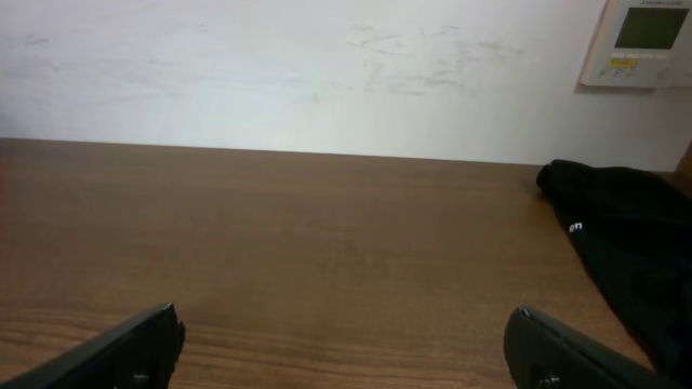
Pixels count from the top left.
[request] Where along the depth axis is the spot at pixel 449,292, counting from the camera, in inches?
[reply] about 13.4 inches
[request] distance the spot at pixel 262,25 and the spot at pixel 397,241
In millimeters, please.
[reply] about 389 millimeters
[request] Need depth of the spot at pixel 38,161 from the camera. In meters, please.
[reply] about 0.566 meters
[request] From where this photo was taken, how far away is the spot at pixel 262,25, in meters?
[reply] about 0.538 meters
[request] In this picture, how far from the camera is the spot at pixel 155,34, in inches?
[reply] about 21.7 inches
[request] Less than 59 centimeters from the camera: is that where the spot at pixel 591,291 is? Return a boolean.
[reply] true
